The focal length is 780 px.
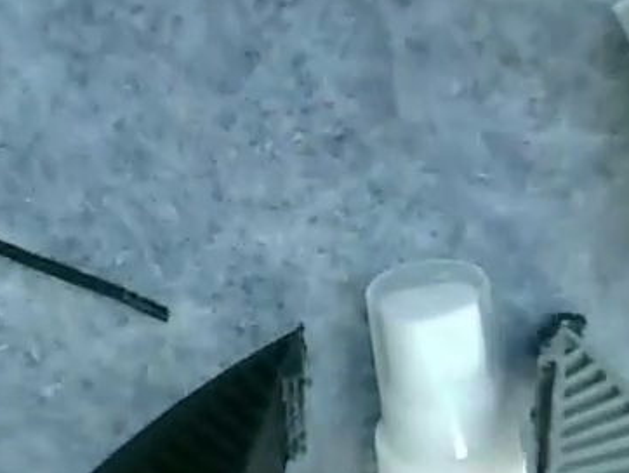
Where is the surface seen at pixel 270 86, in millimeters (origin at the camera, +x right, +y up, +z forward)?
(-6, 21, 109)

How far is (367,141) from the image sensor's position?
0.11m

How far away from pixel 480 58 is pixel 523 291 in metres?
0.04

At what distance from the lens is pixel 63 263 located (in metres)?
0.12

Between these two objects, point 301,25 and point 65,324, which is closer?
point 301,25

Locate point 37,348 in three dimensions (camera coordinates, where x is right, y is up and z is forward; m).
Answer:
(-0.045, -0.018, 0.129)

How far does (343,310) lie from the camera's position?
4.79 inches

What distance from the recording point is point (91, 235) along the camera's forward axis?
0.12m

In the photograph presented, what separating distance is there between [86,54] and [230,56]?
0.79 inches

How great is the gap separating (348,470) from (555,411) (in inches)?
1.71

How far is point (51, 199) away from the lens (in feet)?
0.39

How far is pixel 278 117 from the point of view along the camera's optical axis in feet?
0.36

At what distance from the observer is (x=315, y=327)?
123 mm

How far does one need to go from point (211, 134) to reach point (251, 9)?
1.8 cm

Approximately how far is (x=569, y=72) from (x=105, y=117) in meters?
0.07

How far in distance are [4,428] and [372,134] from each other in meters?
0.08

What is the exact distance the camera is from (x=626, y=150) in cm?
10.8

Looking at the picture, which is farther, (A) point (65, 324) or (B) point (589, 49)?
(A) point (65, 324)

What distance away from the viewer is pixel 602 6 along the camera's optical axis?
101mm

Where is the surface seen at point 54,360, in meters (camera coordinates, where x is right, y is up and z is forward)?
(-0.043, -0.020, 0.130)

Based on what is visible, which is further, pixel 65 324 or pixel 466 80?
pixel 65 324
